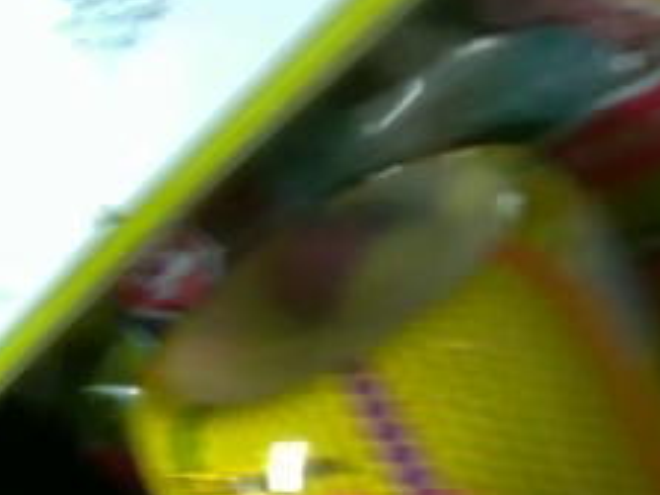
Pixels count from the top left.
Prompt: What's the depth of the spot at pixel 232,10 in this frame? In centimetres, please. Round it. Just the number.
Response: 6

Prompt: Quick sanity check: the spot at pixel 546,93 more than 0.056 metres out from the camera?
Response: Yep

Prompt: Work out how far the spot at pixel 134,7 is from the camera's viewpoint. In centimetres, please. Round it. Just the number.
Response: 7

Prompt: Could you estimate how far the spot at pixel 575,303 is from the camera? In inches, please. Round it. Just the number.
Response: 4

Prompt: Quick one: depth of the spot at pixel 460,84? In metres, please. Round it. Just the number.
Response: 0.12

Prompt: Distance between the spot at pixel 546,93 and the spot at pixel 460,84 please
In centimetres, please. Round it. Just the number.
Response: 1

